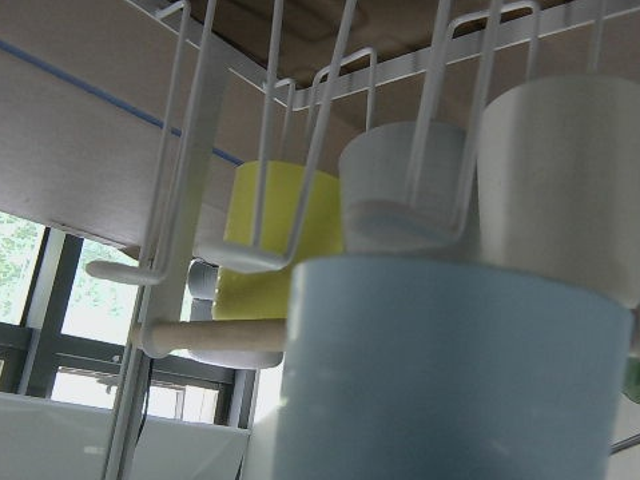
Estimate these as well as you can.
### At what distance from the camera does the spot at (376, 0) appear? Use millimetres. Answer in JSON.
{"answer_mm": 304}

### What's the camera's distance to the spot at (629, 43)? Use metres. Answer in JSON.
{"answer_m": 0.307}

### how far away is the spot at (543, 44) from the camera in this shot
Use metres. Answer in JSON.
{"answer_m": 0.319}

